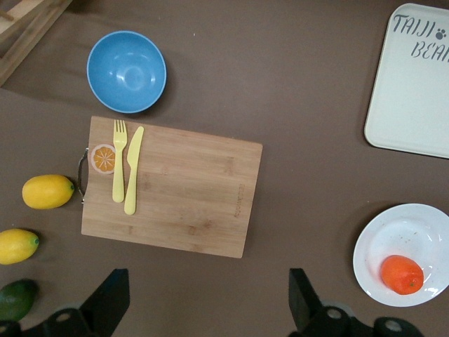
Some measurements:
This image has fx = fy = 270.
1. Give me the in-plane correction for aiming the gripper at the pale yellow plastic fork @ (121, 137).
Left 0.189 m, up 0.096 m
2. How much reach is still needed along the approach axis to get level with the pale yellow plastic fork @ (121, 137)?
0.355 m
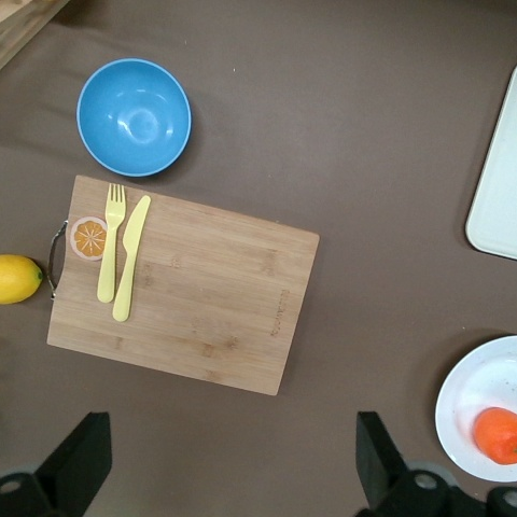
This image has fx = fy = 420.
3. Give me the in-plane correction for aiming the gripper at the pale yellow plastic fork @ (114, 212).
Left 0.181 m, up 0.094 m
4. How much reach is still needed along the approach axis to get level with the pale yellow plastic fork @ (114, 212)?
0.387 m
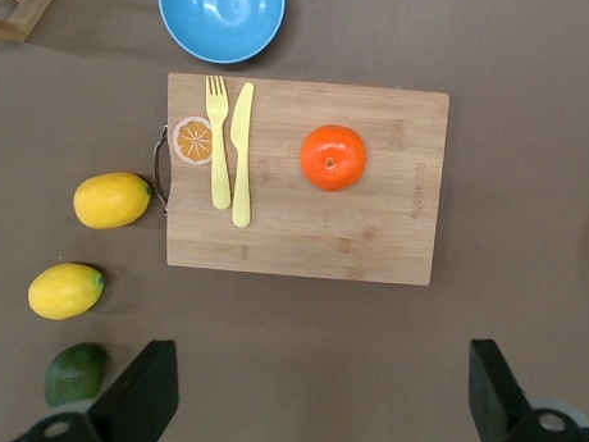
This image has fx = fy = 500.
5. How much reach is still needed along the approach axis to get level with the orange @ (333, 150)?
0.376 m
